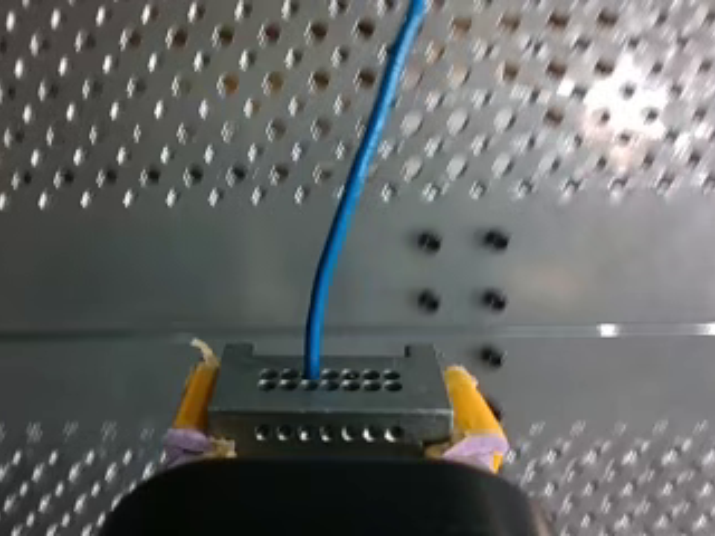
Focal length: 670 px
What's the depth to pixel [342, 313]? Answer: 324 millimeters
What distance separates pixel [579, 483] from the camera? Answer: 351 millimeters
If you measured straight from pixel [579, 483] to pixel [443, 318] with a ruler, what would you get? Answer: 117 millimeters
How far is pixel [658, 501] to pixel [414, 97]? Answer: 241 millimeters
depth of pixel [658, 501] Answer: 354 millimeters
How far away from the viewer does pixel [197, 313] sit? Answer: 324 millimeters
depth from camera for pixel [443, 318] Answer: 324 millimeters
